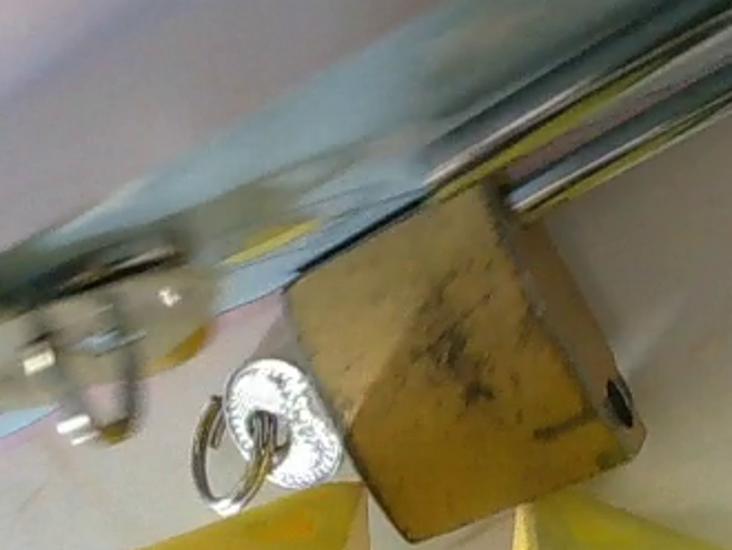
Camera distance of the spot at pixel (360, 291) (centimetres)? 8.0 cm
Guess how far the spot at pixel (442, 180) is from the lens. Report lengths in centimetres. 7.3 cm
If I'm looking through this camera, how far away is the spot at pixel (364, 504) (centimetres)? 9.0 cm
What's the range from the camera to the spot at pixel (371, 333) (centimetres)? 8.0 cm
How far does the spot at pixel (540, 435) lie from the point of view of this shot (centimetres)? 7.6 cm
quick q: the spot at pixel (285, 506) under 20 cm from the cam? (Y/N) Y
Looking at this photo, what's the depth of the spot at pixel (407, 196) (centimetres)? 7.5 cm
